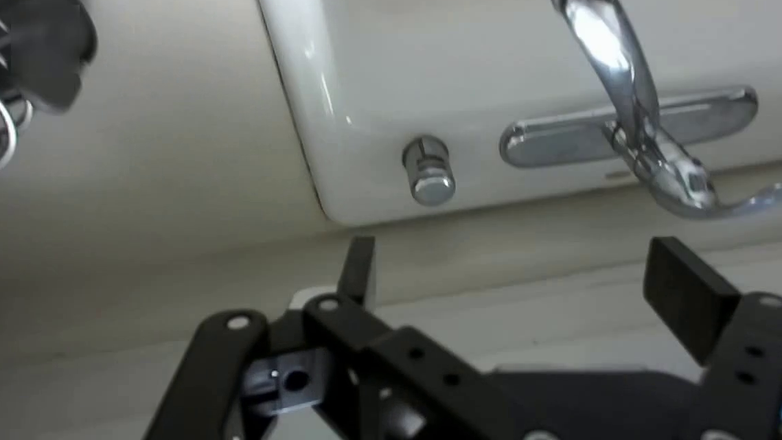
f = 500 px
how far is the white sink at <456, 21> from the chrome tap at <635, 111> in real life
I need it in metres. About 0.157 m apart.
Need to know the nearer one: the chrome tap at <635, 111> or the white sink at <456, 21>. The chrome tap is in front.
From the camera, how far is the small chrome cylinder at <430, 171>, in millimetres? Roughly 443 mm.
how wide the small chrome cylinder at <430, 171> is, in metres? 0.039 m wide.
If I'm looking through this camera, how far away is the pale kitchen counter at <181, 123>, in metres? It's 0.436 m away.
